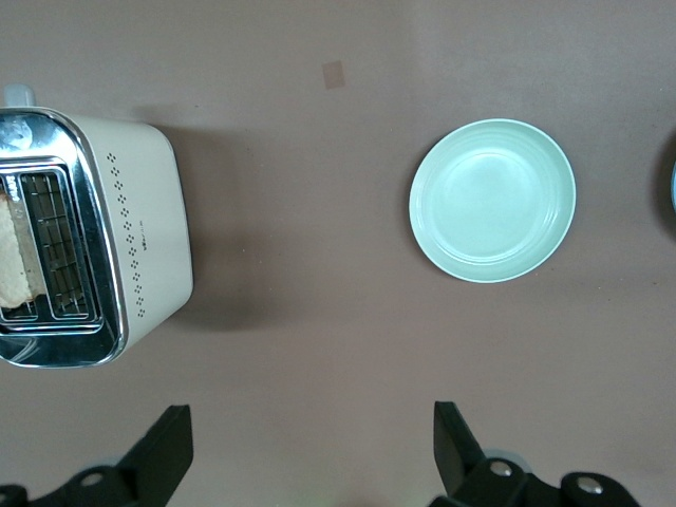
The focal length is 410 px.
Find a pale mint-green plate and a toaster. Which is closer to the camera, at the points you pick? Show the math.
Pale mint-green plate: at (491, 206), depth ≈ 51.3 cm
Toaster: at (95, 263), depth ≈ 38.1 cm
Compare the depths: 38.1 < 51.3
Closer: toaster
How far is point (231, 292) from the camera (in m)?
0.570
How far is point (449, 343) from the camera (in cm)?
56.7
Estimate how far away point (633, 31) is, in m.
0.463
